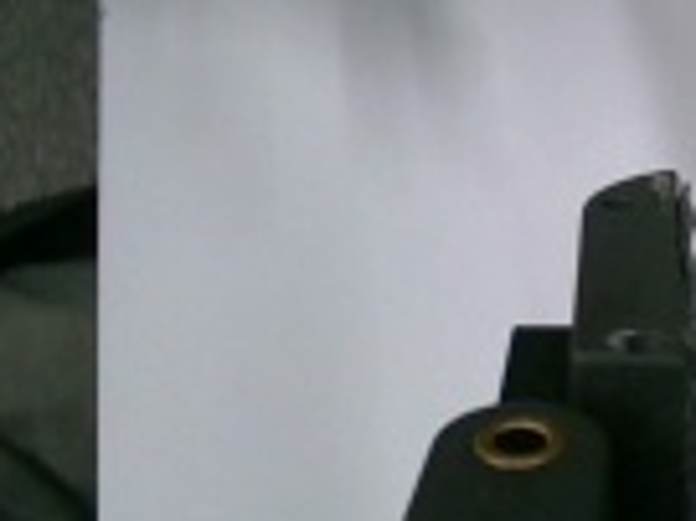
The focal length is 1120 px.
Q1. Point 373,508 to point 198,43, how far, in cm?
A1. ~18.9 centimetres

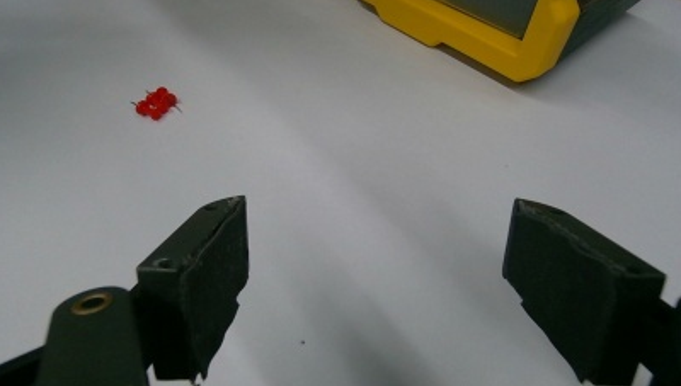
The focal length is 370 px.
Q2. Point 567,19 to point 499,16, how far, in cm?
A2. ~4.3 centimetres

